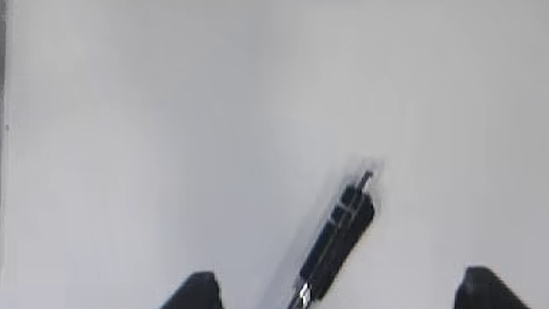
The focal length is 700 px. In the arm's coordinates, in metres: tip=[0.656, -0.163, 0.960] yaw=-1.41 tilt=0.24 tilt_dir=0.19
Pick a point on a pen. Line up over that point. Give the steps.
Pen: at (353, 212)
Where the gripper would land: (330, 128)
Offset right in the picture ≈ 0.009 m
Offset up in the picture ≈ -0.033 m
Picture right, in the arm's axes = (cos(yaw), sin(yaw)) = (cos(-1.41), sin(-1.41)) = (0.160, -0.987)
Picture up, in the arm's axes = (-sin(yaw), cos(yaw)) = (0.987, 0.160)
Move = offset right * picture right + offset up * picture up = 0.009 * (0.160, -0.987) + (-0.033) * (0.987, 0.160) = (-0.031, -0.014) m
Target = tip + move = (0.656, -0.163) + (-0.031, -0.014) = (0.625, -0.177) m
Length of the move = sqrt((-0.031)^2 + (-0.014)^2) = 0.034 m
Lined up already (within 0.02 m)? 0.034 >= 0.02, so no
